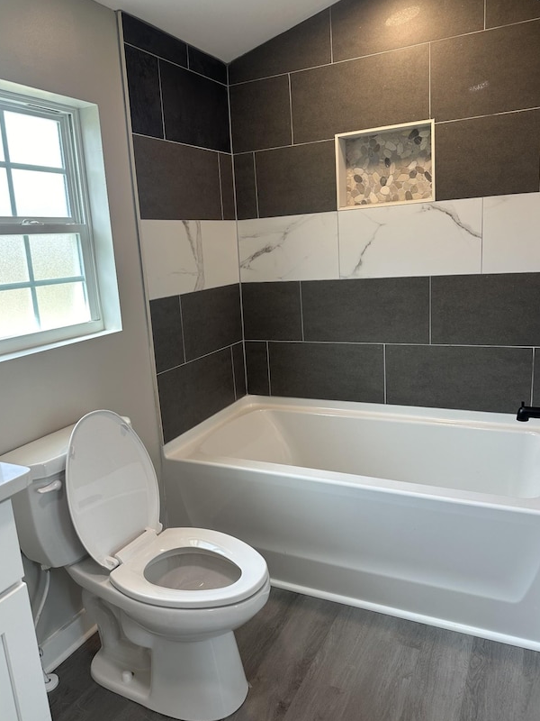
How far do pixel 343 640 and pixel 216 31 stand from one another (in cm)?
255

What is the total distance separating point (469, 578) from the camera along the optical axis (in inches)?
82.9

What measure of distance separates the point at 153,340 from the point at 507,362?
1565mm

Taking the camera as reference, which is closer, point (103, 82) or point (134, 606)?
point (134, 606)

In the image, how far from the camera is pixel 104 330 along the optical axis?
2333mm

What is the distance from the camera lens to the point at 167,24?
2401 mm

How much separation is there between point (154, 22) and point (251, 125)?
70 cm

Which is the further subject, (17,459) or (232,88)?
(232,88)

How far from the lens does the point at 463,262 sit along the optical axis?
2.63 m

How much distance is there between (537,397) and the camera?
2.61 metres

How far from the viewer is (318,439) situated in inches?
120

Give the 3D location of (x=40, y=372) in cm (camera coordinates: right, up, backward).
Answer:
(-77, -4, -197)

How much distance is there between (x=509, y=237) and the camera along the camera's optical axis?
2.52m

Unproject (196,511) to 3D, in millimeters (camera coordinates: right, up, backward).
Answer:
(-324, -666, -2594)

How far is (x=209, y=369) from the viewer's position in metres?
2.90

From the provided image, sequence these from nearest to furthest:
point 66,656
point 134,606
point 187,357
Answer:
point 134,606 → point 66,656 → point 187,357

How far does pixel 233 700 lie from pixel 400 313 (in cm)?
176

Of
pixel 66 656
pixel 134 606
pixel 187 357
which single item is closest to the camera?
pixel 134 606

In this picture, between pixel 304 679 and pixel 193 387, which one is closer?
pixel 304 679

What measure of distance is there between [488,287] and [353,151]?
3.00ft

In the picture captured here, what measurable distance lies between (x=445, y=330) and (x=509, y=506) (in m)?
0.97

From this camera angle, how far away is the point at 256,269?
3.08 m

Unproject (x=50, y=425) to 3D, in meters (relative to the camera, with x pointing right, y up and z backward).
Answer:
(-0.75, -0.22, -2.01)
